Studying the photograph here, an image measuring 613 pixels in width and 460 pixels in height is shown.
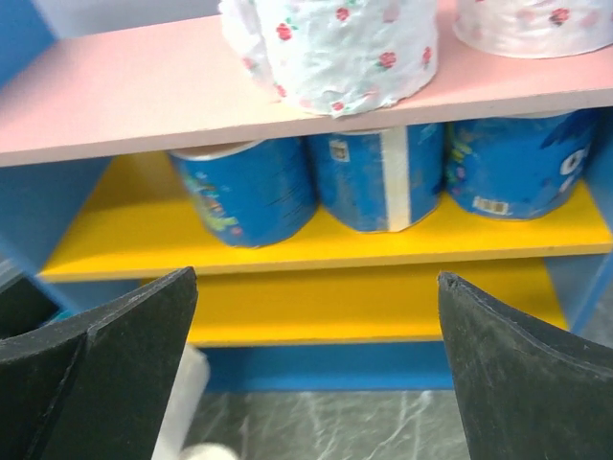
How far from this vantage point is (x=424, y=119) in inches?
9.36

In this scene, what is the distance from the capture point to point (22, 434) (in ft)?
0.229

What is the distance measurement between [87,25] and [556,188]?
50.5 cm

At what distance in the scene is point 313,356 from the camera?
0.570 metres

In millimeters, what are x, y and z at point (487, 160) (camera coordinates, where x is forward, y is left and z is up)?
(292, -131, 50)

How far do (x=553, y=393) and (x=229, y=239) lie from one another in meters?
0.309

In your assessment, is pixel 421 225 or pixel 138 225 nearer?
pixel 421 225

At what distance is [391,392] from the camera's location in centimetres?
52.7

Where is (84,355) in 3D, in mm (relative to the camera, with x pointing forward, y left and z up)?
(86, 45, -25)

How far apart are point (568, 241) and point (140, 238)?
369 mm

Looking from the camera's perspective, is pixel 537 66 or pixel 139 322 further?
pixel 537 66

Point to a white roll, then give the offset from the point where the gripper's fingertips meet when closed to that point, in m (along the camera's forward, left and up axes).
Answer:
(189, 402), offset (0.298, 0.127, -0.166)

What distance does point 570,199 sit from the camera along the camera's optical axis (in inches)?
12.96

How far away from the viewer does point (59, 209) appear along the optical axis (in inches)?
16.57

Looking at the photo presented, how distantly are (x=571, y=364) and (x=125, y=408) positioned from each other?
9.7cm

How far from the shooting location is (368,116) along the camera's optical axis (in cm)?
24.0

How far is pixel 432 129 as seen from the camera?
11.46 inches

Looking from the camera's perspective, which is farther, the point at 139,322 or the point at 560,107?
the point at 560,107
